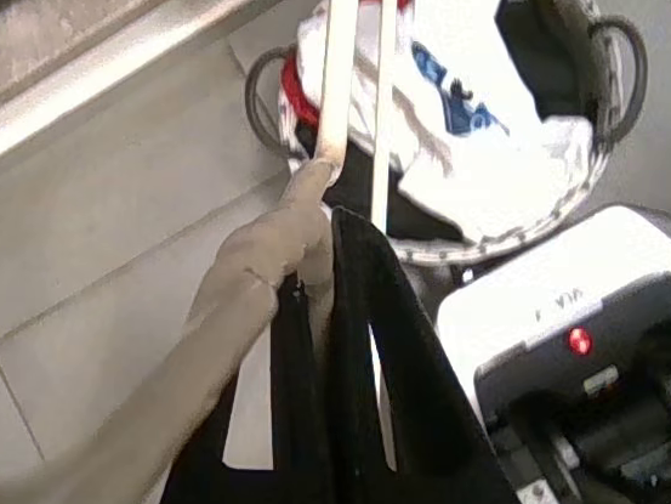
Find the laundry basket and give the pixel. It may not be in the frame, in which case answer "none".

(609, 113)

How long would a straight line from the garment at (468, 123) to point (87, 213) be? Answer in meters. Leave out the unit. It may not be in the frame, in which case answer "none".

0.591

Do you think point (575, 279) or point (97, 154) is closer to the camera?

point (575, 279)

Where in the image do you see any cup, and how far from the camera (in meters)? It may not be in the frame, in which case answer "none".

none

